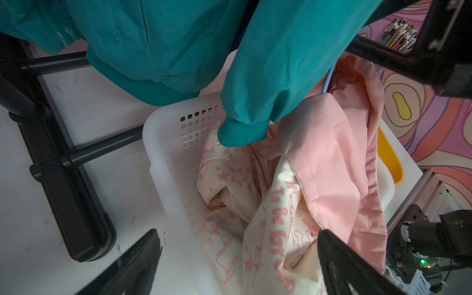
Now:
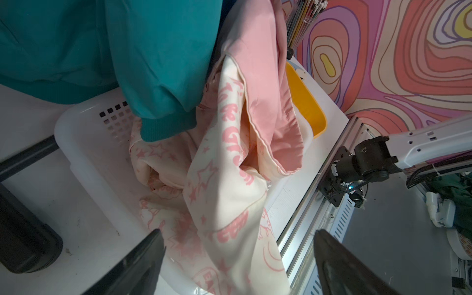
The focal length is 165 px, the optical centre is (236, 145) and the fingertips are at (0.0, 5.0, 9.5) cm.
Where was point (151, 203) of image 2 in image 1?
[222, 229]
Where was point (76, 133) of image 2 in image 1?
[159, 134]
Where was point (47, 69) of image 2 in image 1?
[159, 70]
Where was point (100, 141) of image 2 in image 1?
[173, 146]
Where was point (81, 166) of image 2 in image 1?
[159, 169]
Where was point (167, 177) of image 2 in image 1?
[239, 207]
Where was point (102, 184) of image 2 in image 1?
[174, 193]
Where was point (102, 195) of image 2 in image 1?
[172, 205]
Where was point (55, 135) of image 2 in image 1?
[143, 132]
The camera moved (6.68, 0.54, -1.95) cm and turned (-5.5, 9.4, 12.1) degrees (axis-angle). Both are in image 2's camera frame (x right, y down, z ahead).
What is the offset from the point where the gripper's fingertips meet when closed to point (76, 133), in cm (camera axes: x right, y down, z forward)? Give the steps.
Same point in image 1: (159, 134)
Lens distortion: small
Corrected for the turn = (159, 134) rotated by (5.5, -9.4, -12.1) degrees = (120, 137)
Disparity in x = 120 - 76 = 44 px
Pixels from centre = 120 - 236 = -116 px
Depth = (focal length × move right - pixels from centre × move ahead) / disparity = (165 × 6.68 - (-116) × (-1.95)) / 44 = (1102.2 - 226.2) / 44 = 876 / 44 = 19.9 cm
Right of the camera ≈ -19.4 cm
Down from the camera ≈ -1.3 cm
From the fingertips = (right, down, depth) - fingertips = (-19.4, -1.3, 19.9) - (0.0, 5.0, 9.5) = (-19.4, -6.3, 10.4) cm
Between the fingers? no
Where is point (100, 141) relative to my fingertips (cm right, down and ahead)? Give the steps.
Same point in image 1: (173, 146)
Lens distortion: small
Corrected for the turn = (173, 146) rotated by (5.5, -9.4, -12.1) degrees = (140, 147)
Disparity in x = 140 - 100 = 40 px
Pixels from centre = 140 - 236 = -96 px
Depth = (focal length × move right - pixels from centre × move ahead) / disparity = (165 × 6.68 - (-96) × (-1.95)) / 40 = (1102.2 - 187.2) / 40 = 915 / 40 = 22.9 cm
Right of the camera ≈ -18.9 cm
Down from the camera ≈ -0.4 cm
From the fingertips = (right, down, depth) - fingertips = (-18.9, -0.4, 22.9) - (0.0, 5.0, 9.5) = (-18.9, -5.4, 13.4) cm
Between the fingers? no
